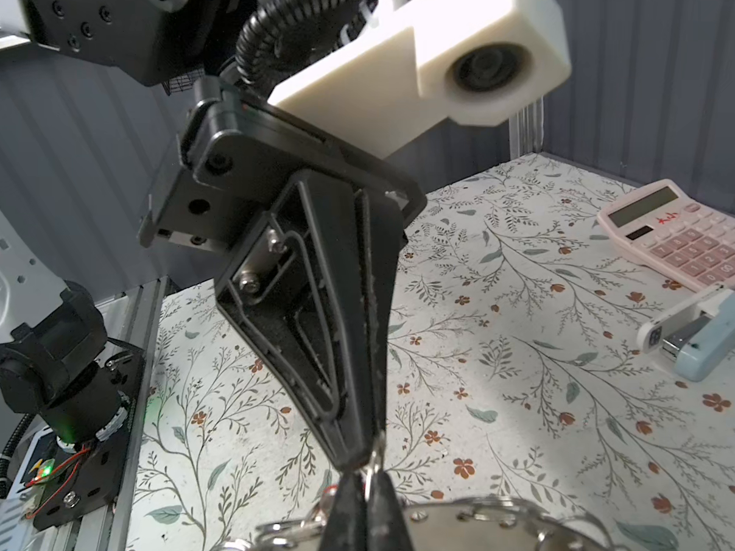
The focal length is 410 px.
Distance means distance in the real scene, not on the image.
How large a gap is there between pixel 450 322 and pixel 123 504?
1.147 feet

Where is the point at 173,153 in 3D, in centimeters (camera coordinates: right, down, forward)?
(-6.1, -3.6, 12.7)

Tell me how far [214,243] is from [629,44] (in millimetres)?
673

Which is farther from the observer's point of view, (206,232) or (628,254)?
(628,254)

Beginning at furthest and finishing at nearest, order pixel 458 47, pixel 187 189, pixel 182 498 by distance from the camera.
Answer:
1. pixel 182 498
2. pixel 187 189
3. pixel 458 47

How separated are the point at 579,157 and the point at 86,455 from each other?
83.0 cm

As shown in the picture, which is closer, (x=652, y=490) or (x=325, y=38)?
(x=325, y=38)

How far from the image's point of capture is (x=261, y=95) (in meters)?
0.147

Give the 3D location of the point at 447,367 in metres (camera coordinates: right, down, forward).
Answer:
(0.079, 0.085, 0.411)

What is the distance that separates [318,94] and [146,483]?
15.36 inches

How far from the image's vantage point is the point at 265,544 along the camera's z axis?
0.340 feet

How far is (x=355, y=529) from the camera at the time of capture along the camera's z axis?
75 mm

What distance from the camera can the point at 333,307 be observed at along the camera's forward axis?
12.0 cm

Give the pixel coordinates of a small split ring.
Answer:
(377, 459)

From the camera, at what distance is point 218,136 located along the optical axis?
0.112 meters

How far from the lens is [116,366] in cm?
51.6

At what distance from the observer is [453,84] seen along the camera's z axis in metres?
0.106

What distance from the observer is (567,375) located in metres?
0.370
